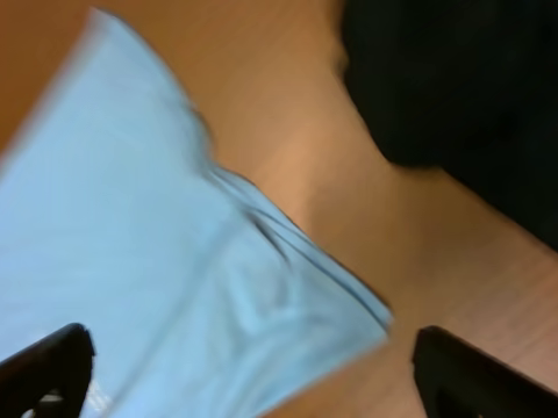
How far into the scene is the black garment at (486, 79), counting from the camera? The black garment at (486, 79) sits 0.209 meters from the camera.
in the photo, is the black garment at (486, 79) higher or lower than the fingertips The black garment at (486, 79) is higher in the photo.
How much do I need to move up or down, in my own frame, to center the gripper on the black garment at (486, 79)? According to the wrist camera, the black garment at (486, 79) sits relative to the claw's center line at 0.049 meters up.
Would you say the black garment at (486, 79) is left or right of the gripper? For alignment with the black garment at (486, 79), the direction of travel is right.
